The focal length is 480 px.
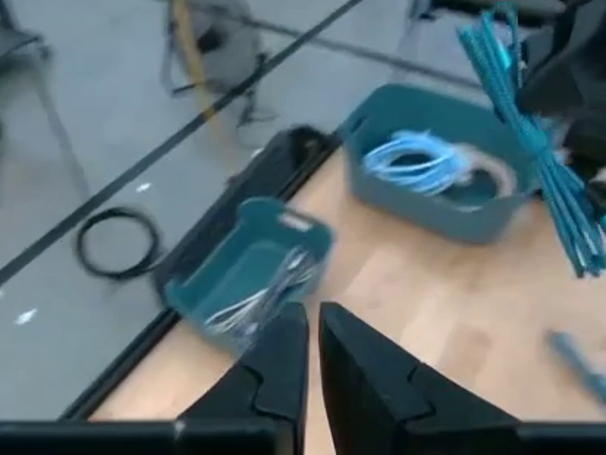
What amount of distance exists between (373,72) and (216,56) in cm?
84.4

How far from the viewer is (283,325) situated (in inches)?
3.61

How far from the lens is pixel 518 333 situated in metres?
0.61

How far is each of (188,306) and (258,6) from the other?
9.871 feet

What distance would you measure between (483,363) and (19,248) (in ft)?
5.83

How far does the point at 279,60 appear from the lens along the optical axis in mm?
2691

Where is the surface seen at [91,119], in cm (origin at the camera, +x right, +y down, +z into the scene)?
(-108.1, -55.2, 234.9)

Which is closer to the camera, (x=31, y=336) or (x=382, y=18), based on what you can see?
(x=31, y=336)

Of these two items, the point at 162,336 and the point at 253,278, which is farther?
the point at 253,278

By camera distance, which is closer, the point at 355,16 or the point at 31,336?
the point at 31,336

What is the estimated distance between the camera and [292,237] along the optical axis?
66.6 cm

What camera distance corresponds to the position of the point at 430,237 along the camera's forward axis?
0.72 meters

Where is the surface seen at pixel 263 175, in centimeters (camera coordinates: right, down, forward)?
(-9.2, -11.7, 107.5)

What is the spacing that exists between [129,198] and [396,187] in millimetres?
1535

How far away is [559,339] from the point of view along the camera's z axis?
60.1cm

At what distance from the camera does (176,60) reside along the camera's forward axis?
2636mm

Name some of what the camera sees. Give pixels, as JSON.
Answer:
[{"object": "cable", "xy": [543, 150]}]

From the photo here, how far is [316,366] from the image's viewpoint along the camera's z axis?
560mm
